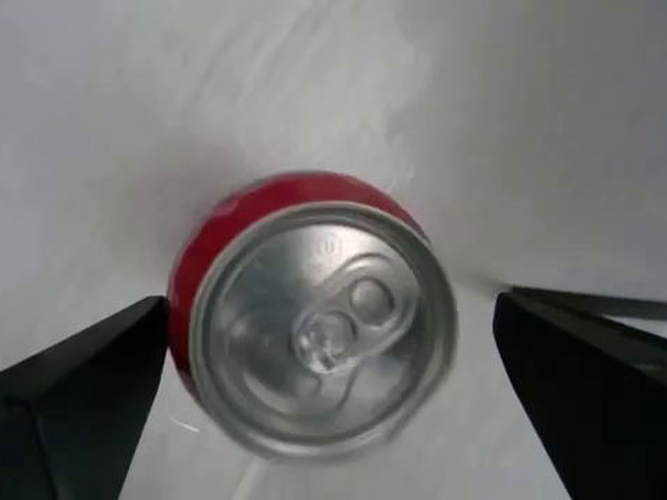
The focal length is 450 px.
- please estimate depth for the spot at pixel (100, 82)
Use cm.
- ~17.6 centimeters
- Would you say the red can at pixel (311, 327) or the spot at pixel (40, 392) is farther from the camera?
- the red can at pixel (311, 327)
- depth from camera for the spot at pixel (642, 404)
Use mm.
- ~74 millimeters
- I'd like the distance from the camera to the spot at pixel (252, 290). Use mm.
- ~85 millimeters
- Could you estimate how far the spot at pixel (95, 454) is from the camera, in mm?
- ~69 millimeters
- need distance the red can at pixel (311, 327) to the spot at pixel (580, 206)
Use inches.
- ~8.5 inches
